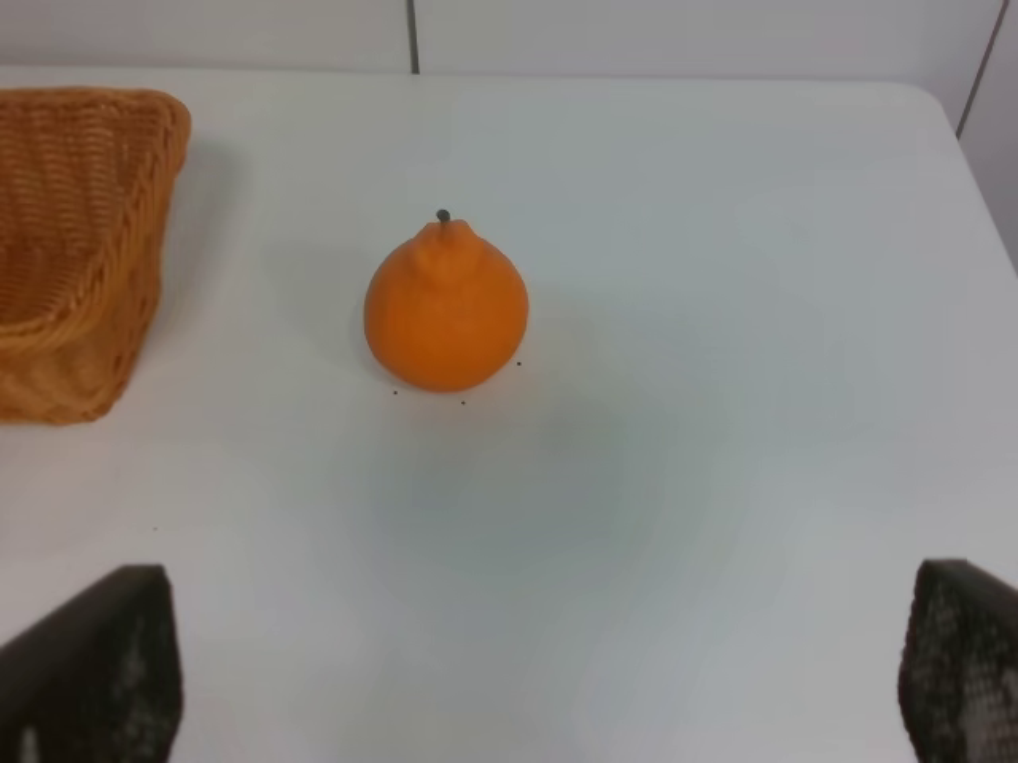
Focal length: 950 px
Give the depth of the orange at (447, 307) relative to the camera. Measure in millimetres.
450 millimetres from the camera.
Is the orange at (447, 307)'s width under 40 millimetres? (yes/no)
No.
